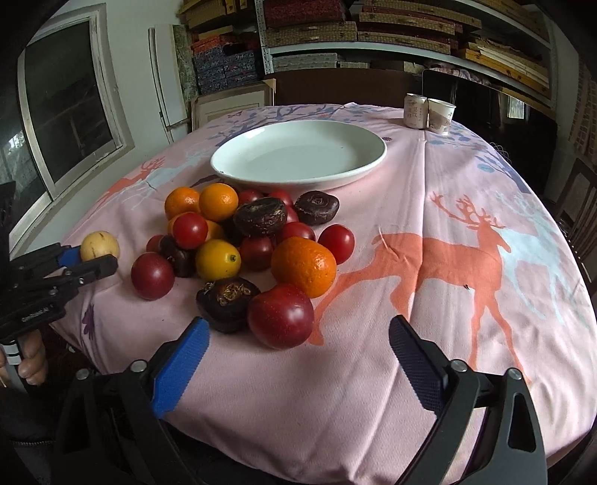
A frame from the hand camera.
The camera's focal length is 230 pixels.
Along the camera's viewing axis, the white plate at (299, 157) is 13.2 in out.
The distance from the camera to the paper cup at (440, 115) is 15.7 in.
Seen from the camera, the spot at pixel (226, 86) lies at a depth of 49.9 in.
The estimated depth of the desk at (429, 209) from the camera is 8.9 in.
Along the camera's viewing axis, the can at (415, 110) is 17.0 in out.
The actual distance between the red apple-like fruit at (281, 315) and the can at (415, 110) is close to 22.7 in.
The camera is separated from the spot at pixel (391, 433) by 3.4 in.
